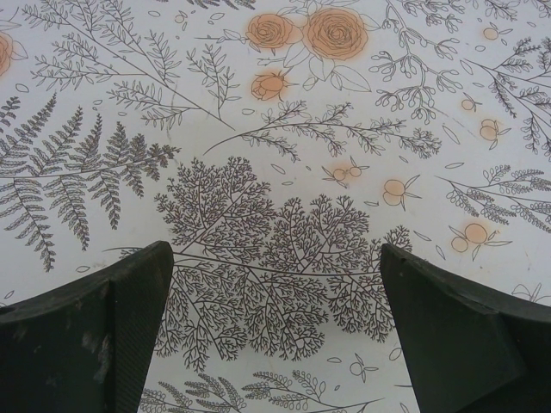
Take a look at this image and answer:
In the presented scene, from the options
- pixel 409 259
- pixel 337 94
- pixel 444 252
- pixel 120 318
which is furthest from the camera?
pixel 337 94

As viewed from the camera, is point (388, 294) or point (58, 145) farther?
point (58, 145)

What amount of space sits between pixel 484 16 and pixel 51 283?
0.298 meters

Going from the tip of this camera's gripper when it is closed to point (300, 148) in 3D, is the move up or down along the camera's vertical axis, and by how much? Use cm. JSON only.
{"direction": "up", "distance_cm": 5.2}

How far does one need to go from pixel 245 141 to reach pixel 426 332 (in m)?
0.130

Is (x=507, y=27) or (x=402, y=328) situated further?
(x=507, y=27)

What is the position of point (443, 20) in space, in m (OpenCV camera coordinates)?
(0.109, -0.119, 0.212)

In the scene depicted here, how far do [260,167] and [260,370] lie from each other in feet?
0.337

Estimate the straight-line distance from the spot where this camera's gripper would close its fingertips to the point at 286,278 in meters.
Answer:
0.027

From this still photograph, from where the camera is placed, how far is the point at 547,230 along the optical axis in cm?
17.7

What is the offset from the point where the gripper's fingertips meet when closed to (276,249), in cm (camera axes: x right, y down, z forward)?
(0.1, 0.3, 2.4)

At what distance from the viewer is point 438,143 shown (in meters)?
0.190

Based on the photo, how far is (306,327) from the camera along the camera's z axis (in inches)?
6.46

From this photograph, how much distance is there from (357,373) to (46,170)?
0.194 meters

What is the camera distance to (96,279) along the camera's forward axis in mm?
95

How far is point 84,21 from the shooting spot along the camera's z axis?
0.210m

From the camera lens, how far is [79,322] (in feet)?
0.241

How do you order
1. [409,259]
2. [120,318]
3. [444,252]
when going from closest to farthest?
[120,318], [409,259], [444,252]

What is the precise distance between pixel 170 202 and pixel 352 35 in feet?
0.494

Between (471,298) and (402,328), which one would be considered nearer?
(471,298)

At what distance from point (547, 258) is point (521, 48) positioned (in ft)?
0.427

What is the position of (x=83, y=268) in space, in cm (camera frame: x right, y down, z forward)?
(-9.6, 3.1, 17.1)

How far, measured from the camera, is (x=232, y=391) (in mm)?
156

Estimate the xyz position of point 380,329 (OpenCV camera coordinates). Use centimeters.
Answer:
(5.3, 6.0, 16.4)

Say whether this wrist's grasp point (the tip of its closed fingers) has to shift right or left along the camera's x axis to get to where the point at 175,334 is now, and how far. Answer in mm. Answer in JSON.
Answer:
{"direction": "left", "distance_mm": 48}

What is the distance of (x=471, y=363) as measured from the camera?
8.5 centimetres

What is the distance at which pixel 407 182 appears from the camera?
184 millimetres
